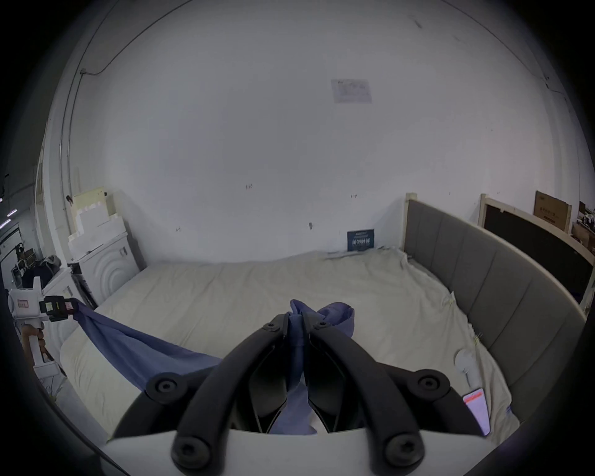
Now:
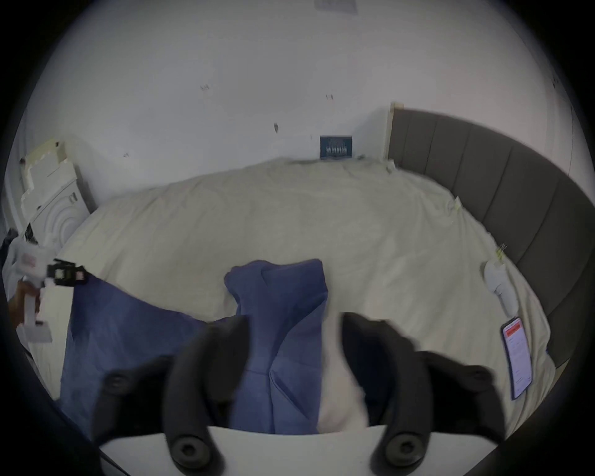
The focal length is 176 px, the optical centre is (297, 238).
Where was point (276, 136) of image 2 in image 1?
[310, 232]
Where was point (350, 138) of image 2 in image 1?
[372, 230]
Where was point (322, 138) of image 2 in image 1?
[348, 232]
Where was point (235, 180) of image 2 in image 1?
[280, 276]
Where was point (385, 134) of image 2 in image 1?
[402, 222]
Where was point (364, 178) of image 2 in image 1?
[380, 279]
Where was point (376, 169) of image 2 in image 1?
[391, 264]
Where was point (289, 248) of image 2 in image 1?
hidden
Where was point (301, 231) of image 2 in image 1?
hidden
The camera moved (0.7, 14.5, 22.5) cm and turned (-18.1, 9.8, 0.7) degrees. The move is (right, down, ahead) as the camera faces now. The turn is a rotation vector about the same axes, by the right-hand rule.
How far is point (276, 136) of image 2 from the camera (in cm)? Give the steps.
Same point in image 1: (310, 232)
Lens distortion: too large to triangulate
Depth by eye ≈ 79.0 cm
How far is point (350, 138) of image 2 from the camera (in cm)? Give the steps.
Same point in image 1: (372, 230)
Lens distortion: too large to triangulate
Depth by eye ≈ 81.7 cm
